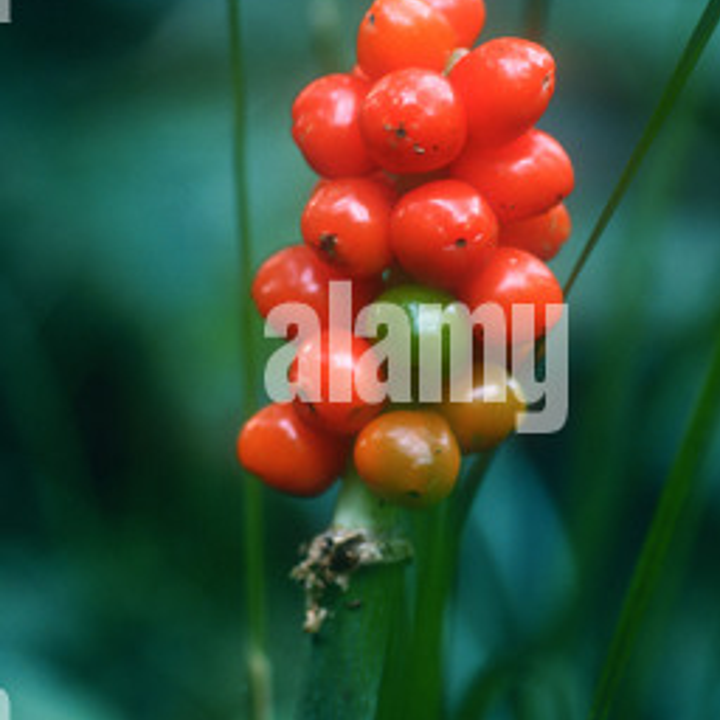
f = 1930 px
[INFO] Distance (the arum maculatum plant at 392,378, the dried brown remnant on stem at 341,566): 18 mm
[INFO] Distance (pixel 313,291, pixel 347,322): 5 mm
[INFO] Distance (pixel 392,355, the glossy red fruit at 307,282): 12 mm
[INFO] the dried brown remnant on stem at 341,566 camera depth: 178 mm
